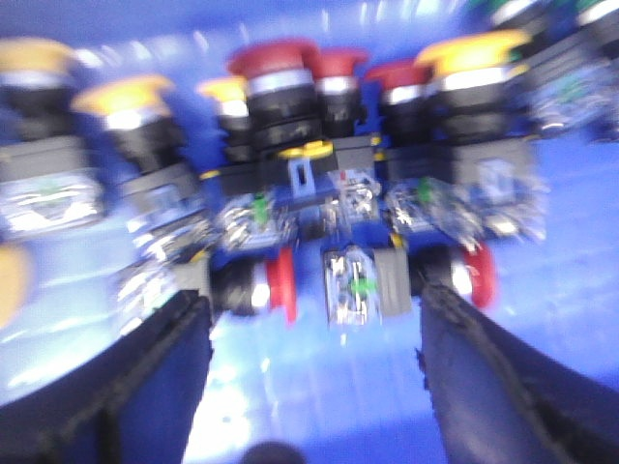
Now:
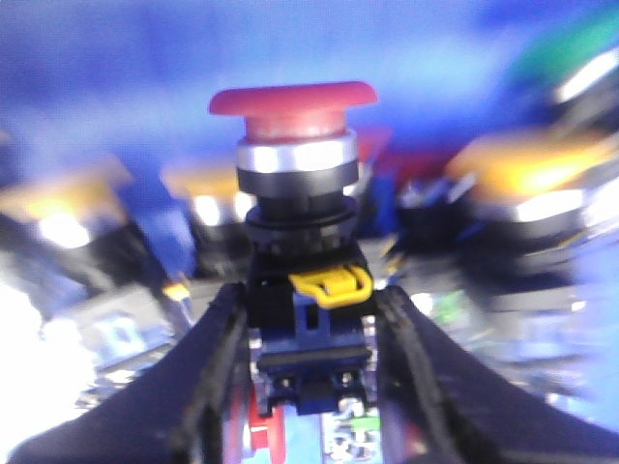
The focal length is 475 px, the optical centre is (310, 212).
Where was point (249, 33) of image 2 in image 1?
out of view
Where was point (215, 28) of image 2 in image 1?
out of view
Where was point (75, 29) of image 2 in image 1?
out of view
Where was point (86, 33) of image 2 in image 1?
out of view
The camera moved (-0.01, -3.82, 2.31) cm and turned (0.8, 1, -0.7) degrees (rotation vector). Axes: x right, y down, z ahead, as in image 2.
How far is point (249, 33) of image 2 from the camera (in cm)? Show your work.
Match in image 1: out of view, so can't triangulate
Estimated depth ≈ 16.9 cm
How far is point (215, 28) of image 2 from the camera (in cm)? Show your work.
Match in image 1: out of view, so can't triangulate
Estimated depth ≈ 16.7 cm
